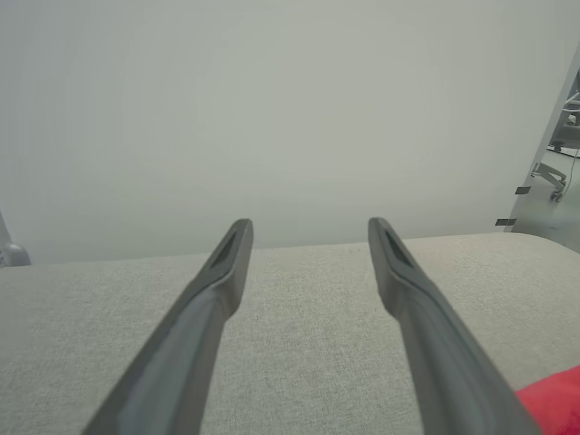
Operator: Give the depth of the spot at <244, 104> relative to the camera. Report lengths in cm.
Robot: Approx. 53.3 cm
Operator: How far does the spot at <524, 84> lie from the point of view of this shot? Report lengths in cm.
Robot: Approx. 58.1 cm
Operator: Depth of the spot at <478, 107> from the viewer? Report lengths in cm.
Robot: Approx. 59.5 cm
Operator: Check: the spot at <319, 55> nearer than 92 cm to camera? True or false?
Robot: True
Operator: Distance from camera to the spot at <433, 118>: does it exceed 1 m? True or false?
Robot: False
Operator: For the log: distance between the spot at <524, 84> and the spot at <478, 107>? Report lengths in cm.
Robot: Approx. 10.6 cm
